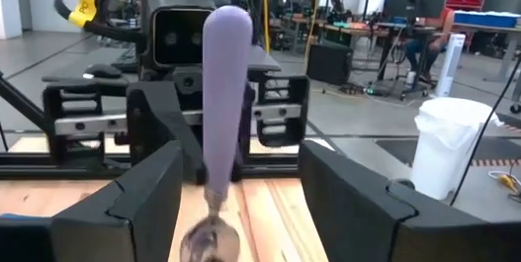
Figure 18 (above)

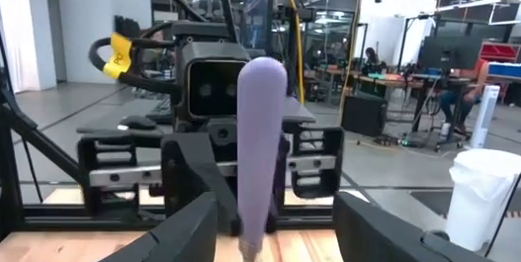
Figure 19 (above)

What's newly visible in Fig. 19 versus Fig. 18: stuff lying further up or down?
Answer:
up
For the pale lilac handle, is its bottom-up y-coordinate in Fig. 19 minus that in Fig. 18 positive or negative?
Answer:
negative
